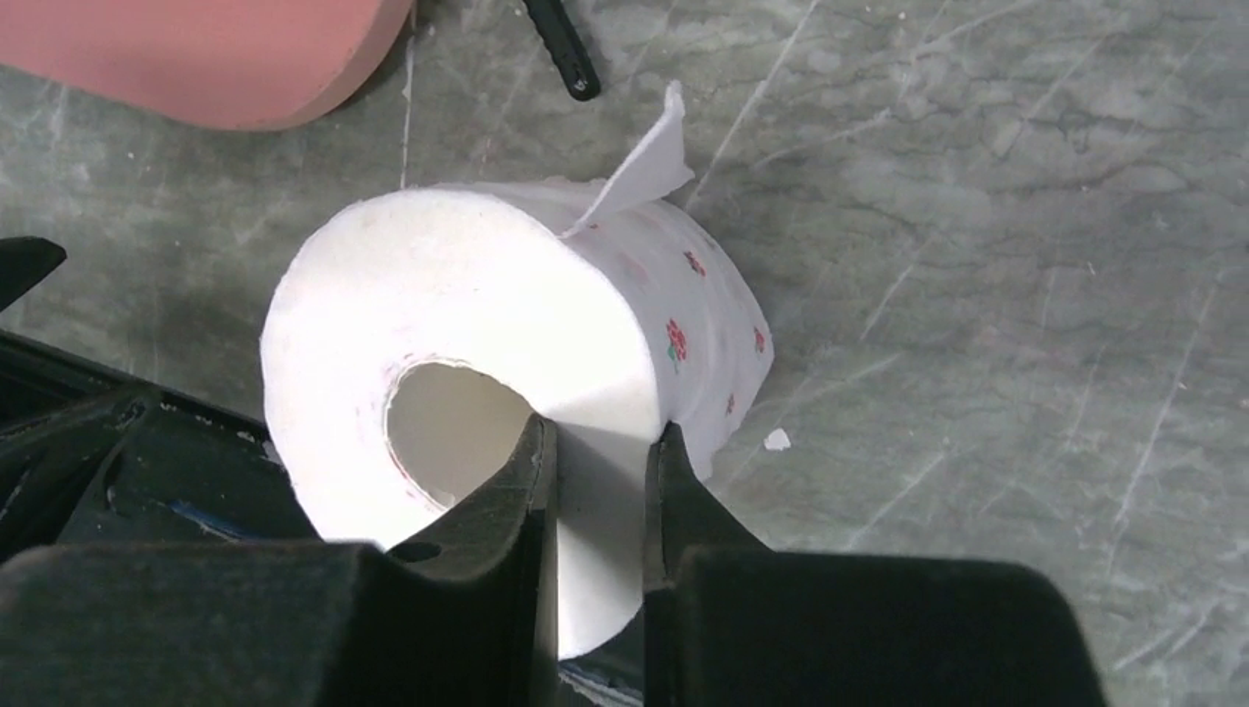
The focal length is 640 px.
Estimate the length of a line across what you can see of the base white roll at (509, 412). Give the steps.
True size ~ 14.7 cm
Edges: (296, 494), (762, 317)
Apparent size = sqrt((762 - 296)**2 + (494 - 317)**2) = 498 px
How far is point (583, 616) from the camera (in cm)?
14.5
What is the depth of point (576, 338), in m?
0.129
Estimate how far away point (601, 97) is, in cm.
22.9
